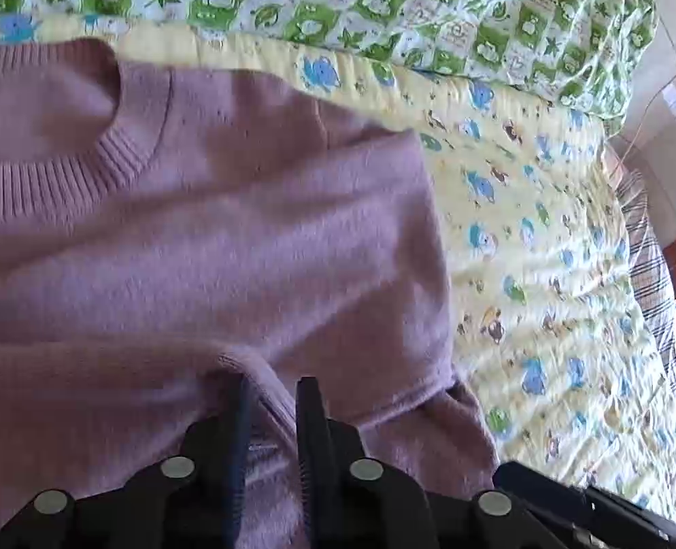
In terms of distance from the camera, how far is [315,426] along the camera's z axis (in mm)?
93

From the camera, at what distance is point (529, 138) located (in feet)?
1.626

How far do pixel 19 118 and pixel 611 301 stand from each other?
712 millimetres

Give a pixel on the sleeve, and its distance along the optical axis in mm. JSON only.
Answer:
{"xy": [11, 368], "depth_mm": 123}

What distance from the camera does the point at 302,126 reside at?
27.3cm

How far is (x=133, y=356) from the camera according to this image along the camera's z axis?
0.152 metres

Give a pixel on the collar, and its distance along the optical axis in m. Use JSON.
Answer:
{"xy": [45, 164], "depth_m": 0.180}

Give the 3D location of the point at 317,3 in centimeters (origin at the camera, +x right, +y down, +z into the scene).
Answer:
(-0.9, -22.8, 30.0)

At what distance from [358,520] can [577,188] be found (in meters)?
0.618

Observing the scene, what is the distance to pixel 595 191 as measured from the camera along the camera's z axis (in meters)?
0.584

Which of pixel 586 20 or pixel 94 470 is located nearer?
pixel 94 470

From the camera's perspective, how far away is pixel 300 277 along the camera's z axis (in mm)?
217

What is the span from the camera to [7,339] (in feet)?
0.432

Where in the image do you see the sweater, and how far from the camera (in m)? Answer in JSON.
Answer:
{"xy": [215, 232], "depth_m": 0.194}

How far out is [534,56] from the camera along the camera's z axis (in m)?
0.433

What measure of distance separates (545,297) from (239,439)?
0.397m

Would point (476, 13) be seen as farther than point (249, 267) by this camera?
Yes

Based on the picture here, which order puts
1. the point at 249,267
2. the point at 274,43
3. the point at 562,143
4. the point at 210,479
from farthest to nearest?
the point at 562,143 > the point at 274,43 > the point at 249,267 > the point at 210,479

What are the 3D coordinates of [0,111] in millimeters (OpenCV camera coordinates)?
(-194, -99, 172)

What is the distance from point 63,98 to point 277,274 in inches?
6.75
